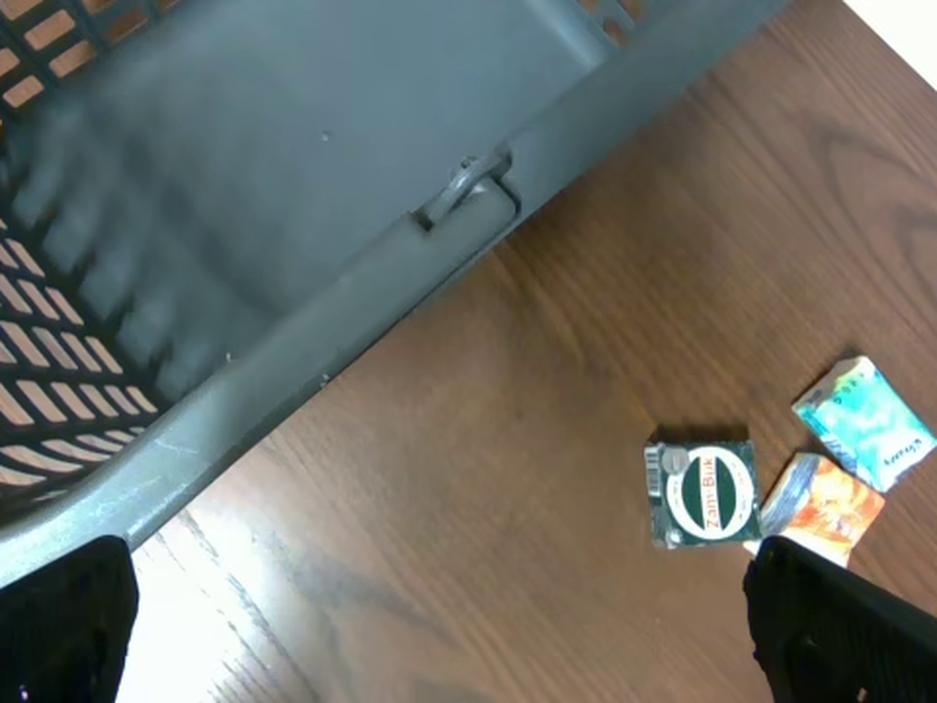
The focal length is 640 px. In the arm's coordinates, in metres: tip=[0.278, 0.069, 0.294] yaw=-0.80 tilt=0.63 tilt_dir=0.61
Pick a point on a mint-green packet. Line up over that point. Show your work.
Mint-green packet: at (850, 409)
Where the gripper would land: (376, 489)
Offset right in the picture ~ 0.291 m
Offset up in the picture ~ 0.052 m
Picture right, in the arm's axes = (cos(yaw), sin(yaw)) = (cos(-0.80), sin(-0.80)) = (0.697, -0.717)
Picture up, in the arm's axes = (-sin(yaw), cos(yaw)) = (0.717, 0.697)
Move = offset right * picture right + offset up * picture up = 0.291 * (0.697, -0.717) + 0.052 * (0.717, 0.697) = (0.240, -0.172) m
Goal = tip + move = (0.278, 0.069) + (0.240, -0.172) = (0.518, -0.103) m
Length of the move = sqrt(0.240**2 + (-0.172)**2) = 0.295 m
Lined up before the move (within 0.02 m)? 0.295 >= 0.02, so no
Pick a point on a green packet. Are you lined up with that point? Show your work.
Green packet: at (701, 475)
Where the gripper would land: (376, 489)
Offset right in the picture ~ 0.196 m
Offset up in the picture ~ 0.011 m
Picture right, in the arm's axes = (cos(yaw), sin(yaw)) = (cos(-0.80), sin(-0.80)) = (0.697, -0.717)
Picture up, in the arm's axes = (-sin(yaw), cos(yaw)) = (0.717, 0.697)
Move = offset right * picture right + offset up * picture up = 0.196 * (0.697, -0.717) + 0.011 * (0.717, 0.697) = (0.144, -0.133) m
Goal = tip + move = (0.278, 0.069) + (0.144, -0.133) = (0.422, -0.064) m
Length of the move = sqrt(0.144**2 + (-0.133)**2) = 0.196 m
Lined up (within 0.02 m)? 0.196 >= 0.02, so no
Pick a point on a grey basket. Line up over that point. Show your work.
Grey basket: at (133, 227)
Where the gripper would land: (376, 489)
Offset right in the picture ~ -0.155 m
Offset up in the picture ~ 0.158 m
Picture right, in the arm's axes = (cos(yaw), sin(yaw)) = (cos(-0.80), sin(-0.80)) = (0.697, -0.717)
Picture up, in the arm's axes = (-sin(yaw), cos(yaw)) = (0.717, 0.697)
Move = offset right * picture right + offset up * picture up = -0.155 * (0.697, -0.717) + 0.158 * (0.717, 0.697) = (0.005, 0.221) m
Goal = tip + move = (0.278, 0.069) + (0.005, 0.221) = (0.283, 0.290) m
Length of the move = sqrt(0.005**2 + 0.221**2) = 0.221 m
Lined up before the move (within 0.02 m)? 0.221 >= 0.02, so no
